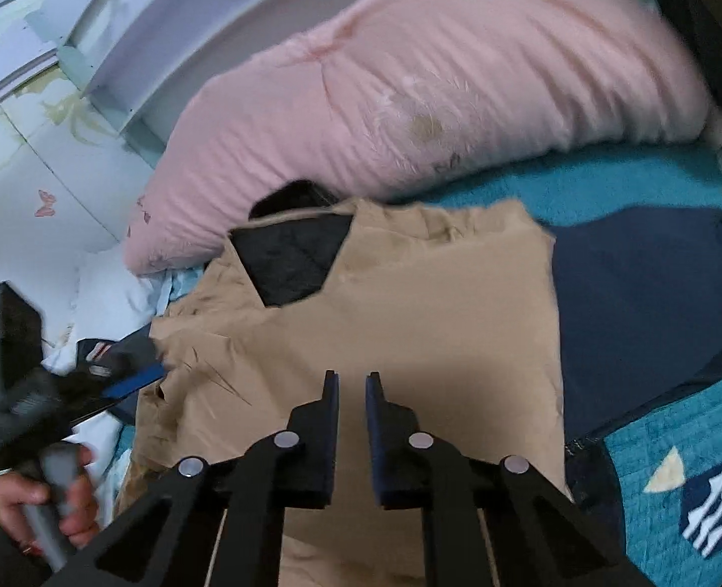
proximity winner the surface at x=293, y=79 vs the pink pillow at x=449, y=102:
pink pillow at x=449, y=102
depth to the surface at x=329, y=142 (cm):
29.7
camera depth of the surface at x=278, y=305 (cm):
29.1
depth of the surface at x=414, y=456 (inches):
2.7
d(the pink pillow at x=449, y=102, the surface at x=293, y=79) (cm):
20.0
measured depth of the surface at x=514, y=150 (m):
0.264
